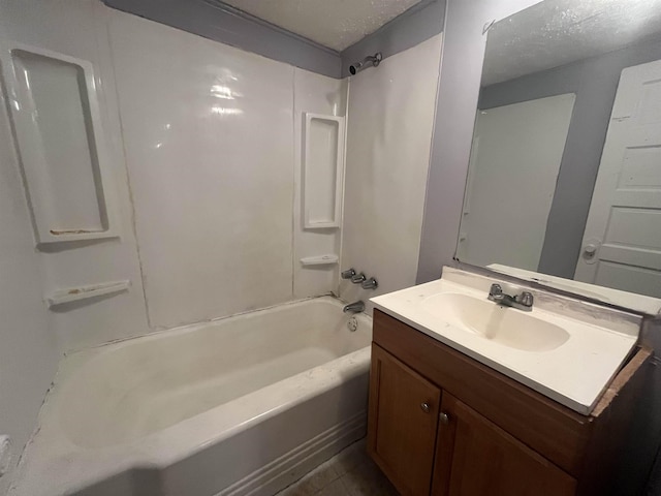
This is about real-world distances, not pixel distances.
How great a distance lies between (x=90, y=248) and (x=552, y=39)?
2.02 meters

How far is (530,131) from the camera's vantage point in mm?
983

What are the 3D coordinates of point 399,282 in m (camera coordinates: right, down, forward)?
(0.40, 0.20, 1.54)

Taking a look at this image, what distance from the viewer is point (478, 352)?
2.23 feet

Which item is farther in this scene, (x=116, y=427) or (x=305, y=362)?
(x=305, y=362)

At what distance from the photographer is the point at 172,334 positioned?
143cm

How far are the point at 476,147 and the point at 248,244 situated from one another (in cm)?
131

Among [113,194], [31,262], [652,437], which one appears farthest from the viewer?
[113,194]

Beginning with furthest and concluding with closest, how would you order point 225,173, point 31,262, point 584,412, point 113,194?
1. point 225,173
2. point 113,194
3. point 31,262
4. point 584,412

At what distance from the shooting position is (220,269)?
5.14ft

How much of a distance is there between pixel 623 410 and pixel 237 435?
1113mm

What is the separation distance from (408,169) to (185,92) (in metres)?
1.19

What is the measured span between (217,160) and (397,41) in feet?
3.71

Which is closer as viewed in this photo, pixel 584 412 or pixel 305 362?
pixel 584 412

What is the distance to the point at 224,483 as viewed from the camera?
929mm

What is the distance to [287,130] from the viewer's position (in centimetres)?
161

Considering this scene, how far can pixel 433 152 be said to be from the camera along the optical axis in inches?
50.0

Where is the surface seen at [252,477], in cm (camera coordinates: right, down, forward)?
(-29, 87, 99)

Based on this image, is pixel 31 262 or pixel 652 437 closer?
pixel 652 437

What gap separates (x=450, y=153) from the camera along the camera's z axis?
47.3 inches

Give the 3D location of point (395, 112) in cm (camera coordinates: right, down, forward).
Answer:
(35, -74, 142)

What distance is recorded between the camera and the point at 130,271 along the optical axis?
132cm

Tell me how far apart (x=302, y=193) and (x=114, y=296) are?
116cm
